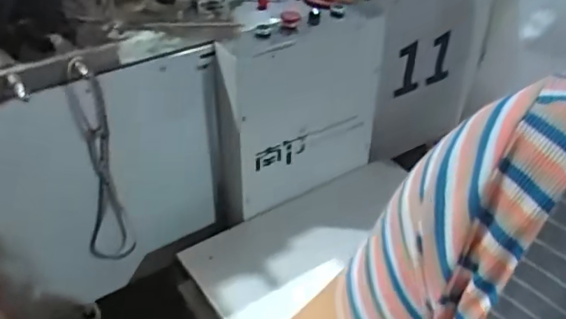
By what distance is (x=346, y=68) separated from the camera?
3.658 feet

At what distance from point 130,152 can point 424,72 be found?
768 millimetres

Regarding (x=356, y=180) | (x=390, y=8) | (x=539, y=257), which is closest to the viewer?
(x=539, y=257)

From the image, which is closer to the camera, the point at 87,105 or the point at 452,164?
the point at 452,164

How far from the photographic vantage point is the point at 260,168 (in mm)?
1094

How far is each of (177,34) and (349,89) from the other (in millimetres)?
381

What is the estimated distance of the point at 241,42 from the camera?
0.95 metres

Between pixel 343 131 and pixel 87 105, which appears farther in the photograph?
pixel 343 131

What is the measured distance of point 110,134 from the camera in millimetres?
939

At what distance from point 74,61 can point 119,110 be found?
0.13 m

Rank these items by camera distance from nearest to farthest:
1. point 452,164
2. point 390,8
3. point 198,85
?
point 452,164, point 198,85, point 390,8

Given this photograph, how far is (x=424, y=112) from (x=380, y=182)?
0.24m

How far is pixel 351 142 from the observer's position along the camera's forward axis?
1.24 metres

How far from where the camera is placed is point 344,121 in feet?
3.88

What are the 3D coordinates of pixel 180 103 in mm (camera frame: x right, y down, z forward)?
(-190, -103, 1006)

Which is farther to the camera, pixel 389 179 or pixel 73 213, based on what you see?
pixel 389 179

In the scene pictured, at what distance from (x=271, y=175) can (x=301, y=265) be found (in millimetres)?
200

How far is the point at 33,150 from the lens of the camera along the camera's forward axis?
87.0 centimetres

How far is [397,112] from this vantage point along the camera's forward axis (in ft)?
4.56

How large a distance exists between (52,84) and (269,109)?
0.39 meters

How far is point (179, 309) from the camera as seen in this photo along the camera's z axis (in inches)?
47.25

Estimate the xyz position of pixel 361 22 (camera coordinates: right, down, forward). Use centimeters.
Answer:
(15.8, -27.4, 108.6)

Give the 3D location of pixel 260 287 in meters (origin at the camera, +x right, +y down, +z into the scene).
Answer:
(-0.041, 0.237, 1.002)
